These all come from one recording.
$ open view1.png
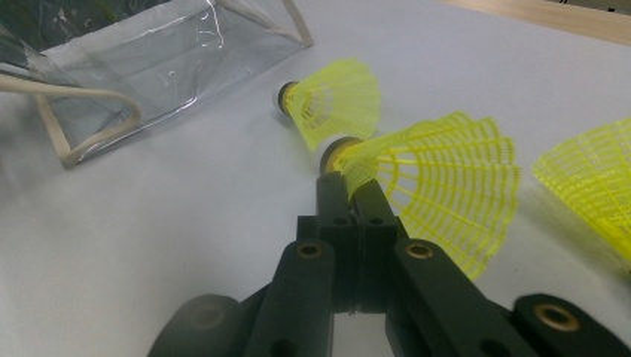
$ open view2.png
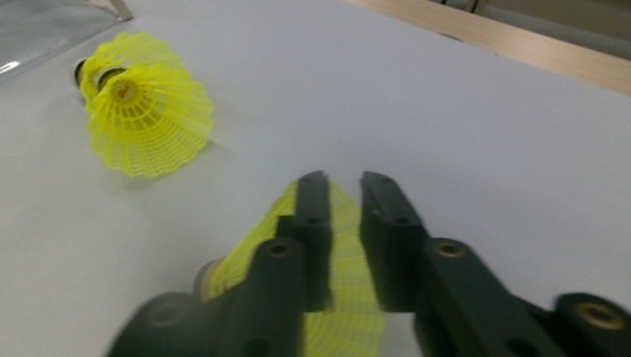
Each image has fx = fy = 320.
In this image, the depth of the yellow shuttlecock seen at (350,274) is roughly 153 millimeters.
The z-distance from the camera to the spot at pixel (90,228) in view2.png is 171 millimeters.
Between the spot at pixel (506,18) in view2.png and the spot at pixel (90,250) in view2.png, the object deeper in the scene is the spot at pixel (506,18) in view2.png.
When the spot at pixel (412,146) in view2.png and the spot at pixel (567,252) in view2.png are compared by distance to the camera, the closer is the spot at pixel (567,252) in view2.png.
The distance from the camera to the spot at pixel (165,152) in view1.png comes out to 251 millimeters.
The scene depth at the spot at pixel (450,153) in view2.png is 209 millimeters.
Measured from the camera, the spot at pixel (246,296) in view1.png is 166 millimeters away.
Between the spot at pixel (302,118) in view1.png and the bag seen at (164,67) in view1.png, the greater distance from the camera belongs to the bag seen at (164,67) in view1.png.
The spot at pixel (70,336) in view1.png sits 165 millimeters from the camera.
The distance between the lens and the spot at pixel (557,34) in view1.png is 279 millimeters.
